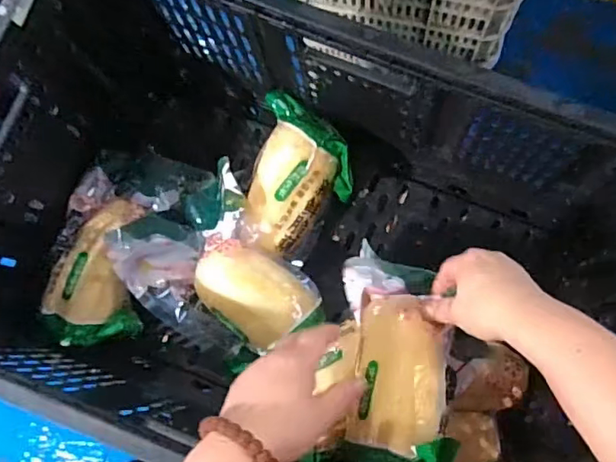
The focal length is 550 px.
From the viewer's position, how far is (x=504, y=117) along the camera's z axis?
0.50 m

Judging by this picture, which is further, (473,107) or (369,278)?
(369,278)

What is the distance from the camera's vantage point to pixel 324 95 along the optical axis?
0.67m

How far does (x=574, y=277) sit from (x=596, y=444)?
29.2cm

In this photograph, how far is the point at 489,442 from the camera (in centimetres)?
55.1

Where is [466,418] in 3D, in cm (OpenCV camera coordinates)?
(16.4, 19.4, 54.8)

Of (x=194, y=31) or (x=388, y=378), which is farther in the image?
(x=194, y=31)

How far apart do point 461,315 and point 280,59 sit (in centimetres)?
32.1

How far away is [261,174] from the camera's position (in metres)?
0.62

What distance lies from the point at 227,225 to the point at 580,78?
1.20 m

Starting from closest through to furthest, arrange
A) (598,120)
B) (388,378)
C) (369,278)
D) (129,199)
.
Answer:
1. (598,120)
2. (388,378)
3. (369,278)
4. (129,199)

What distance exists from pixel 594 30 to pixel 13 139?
1.33 metres

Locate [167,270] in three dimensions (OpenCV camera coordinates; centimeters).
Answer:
(-15.4, 4.5, 62.4)

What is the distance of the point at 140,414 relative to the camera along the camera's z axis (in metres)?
0.66

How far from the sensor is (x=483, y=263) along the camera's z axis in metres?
0.43

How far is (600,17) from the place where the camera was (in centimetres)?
133.6

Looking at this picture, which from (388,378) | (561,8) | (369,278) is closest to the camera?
(388,378)

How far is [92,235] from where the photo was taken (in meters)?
0.62

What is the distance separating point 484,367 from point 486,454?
92 millimetres

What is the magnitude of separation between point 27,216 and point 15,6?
20.8 cm

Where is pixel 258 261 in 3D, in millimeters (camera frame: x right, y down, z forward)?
(-52, 33, 592)

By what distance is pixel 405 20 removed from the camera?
99.5 centimetres

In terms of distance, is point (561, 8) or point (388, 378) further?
point (561, 8)
